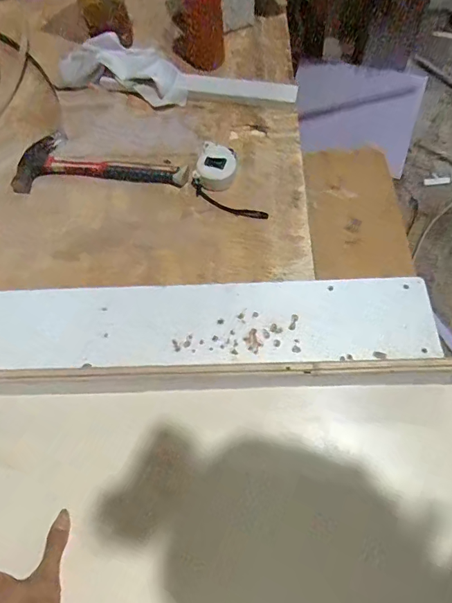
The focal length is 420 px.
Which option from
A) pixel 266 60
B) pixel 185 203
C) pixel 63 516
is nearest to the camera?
pixel 63 516

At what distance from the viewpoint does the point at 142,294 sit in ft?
1.843

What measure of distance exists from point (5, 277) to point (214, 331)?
342 mm

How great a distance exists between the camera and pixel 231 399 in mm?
498

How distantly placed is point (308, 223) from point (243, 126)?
0.237m

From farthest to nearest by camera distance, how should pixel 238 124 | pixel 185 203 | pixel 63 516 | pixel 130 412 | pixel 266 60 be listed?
1. pixel 266 60
2. pixel 238 124
3. pixel 185 203
4. pixel 130 412
5. pixel 63 516

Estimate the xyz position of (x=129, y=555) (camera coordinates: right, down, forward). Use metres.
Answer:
(-0.101, 0.267, 0.439)

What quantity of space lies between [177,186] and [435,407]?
0.480 m

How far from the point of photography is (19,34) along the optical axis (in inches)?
34.45

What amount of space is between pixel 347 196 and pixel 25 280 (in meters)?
0.506

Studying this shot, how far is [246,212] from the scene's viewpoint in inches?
24.91

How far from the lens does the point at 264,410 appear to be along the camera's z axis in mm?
488

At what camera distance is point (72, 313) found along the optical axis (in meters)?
0.557

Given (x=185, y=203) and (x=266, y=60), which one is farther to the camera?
(x=266, y=60)

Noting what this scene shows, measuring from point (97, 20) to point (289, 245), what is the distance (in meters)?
0.581

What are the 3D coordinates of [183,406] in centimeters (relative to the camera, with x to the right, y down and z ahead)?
(-5.1, 12.7, 50.2)

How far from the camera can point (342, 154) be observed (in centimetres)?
65.8

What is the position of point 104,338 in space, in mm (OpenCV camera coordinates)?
(-157, 48, 538)

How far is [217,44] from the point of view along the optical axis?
2.743 ft

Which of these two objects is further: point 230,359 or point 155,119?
point 155,119

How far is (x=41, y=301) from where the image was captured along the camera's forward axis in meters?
0.568

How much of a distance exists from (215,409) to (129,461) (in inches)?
4.57

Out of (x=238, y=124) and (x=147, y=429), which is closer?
(x=147, y=429)
